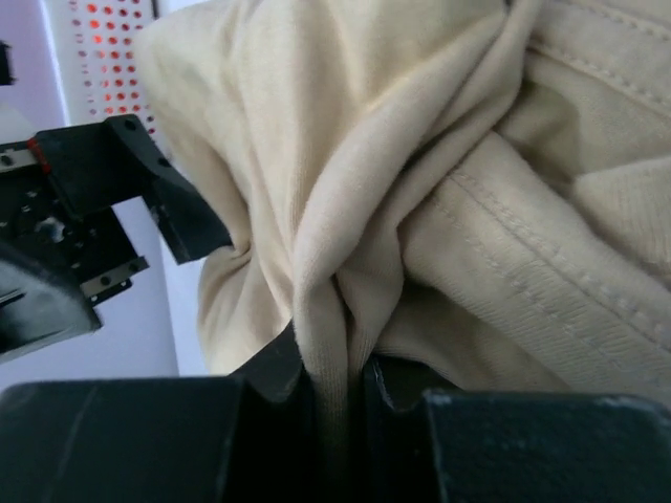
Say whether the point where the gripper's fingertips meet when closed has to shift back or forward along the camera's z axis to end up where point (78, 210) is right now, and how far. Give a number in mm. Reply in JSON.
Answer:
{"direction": "forward", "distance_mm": 83}

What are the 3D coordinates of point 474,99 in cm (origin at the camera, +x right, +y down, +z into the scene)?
(2.9, -3.6, 9.2)

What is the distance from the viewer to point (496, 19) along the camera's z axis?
9.0 cm

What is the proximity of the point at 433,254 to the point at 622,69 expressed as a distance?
2.10 inches

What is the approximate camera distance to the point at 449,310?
0.109 m

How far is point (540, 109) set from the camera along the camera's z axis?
0.095 meters

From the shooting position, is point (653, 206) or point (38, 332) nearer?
point (653, 206)

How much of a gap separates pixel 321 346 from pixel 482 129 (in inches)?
2.46

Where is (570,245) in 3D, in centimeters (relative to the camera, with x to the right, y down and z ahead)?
(4.9, -0.3, 8.8)

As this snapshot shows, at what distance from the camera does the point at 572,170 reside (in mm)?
94

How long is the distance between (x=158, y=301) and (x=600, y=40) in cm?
69.2

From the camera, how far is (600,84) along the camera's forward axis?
85 millimetres

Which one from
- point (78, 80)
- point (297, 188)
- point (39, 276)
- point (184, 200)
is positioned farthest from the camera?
point (78, 80)

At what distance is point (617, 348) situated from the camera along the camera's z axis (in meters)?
0.086

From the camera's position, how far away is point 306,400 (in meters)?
0.075

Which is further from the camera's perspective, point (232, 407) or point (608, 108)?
point (608, 108)

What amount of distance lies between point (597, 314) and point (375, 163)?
0.184ft

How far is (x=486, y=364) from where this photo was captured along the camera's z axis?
0.360 feet

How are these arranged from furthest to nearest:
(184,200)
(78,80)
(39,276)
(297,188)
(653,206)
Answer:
1. (78,80)
2. (184,200)
3. (39,276)
4. (297,188)
5. (653,206)

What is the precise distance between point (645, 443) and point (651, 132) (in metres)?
0.074

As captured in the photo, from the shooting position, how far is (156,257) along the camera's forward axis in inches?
25.27

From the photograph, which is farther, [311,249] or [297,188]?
[297,188]

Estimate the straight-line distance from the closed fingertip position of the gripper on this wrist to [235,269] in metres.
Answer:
0.099

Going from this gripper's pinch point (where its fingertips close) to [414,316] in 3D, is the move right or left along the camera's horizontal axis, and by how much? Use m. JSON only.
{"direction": "right", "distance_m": 0.020}

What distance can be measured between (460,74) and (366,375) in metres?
0.067

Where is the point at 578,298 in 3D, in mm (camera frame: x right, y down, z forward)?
(49, 8, 86)

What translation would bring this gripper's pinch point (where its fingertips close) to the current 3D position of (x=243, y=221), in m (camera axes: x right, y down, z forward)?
(-0.051, -0.037, 0.065)
